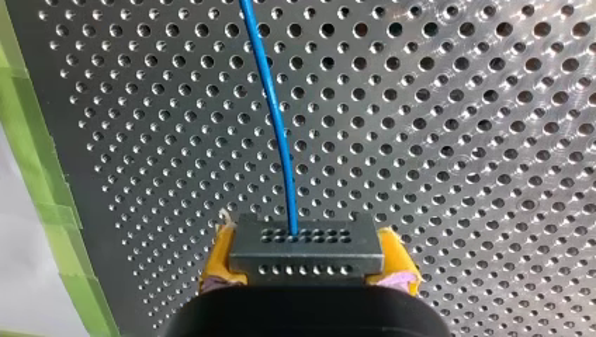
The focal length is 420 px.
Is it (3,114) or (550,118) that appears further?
(3,114)

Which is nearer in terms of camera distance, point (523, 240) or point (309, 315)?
point (309, 315)

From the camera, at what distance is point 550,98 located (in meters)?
0.26

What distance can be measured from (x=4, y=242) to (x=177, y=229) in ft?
0.67

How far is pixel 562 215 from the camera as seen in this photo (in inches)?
11.85

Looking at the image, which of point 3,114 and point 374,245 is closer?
point 374,245

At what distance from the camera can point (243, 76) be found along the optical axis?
0.28m

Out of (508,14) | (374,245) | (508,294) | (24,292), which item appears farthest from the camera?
(24,292)

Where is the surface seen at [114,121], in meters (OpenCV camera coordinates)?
(-0.140, -0.045, 0.322)

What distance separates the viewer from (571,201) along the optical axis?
11.57 inches

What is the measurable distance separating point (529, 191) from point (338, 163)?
13.4 centimetres

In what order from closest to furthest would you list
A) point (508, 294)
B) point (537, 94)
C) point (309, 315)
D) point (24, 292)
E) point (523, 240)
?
point (309, 315) < point (537, 94) < point (523, 240) < point (508, 294) < point (24, 292)

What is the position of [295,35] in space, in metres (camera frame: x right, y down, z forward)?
(-0.002, -0.091, 0.265)

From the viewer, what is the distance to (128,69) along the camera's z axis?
0.971 ft

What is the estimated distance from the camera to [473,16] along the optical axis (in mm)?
240

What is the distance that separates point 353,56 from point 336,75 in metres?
0.02

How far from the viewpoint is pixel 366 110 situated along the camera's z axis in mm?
283

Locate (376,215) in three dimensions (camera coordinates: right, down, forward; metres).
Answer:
(0.060, 0.028, 0.331)

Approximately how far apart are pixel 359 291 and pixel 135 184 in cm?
30.8

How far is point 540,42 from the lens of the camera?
0.794 ft

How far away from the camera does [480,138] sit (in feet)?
0.92

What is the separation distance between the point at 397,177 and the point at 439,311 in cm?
14.5

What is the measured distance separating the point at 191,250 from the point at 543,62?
0.31 metres
